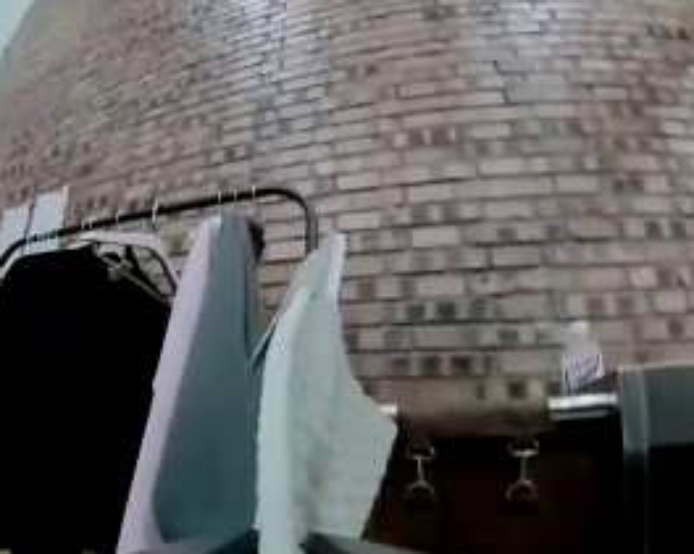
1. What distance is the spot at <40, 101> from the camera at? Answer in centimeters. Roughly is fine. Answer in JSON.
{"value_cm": 170}
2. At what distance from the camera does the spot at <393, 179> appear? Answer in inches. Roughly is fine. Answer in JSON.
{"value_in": 41}
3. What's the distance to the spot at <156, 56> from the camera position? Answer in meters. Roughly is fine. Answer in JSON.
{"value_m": 1.53}
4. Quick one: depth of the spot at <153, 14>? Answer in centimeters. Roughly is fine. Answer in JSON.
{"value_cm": 170}
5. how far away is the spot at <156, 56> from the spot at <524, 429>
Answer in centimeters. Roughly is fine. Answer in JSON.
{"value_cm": 190}
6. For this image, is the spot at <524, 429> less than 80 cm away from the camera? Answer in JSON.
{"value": true}
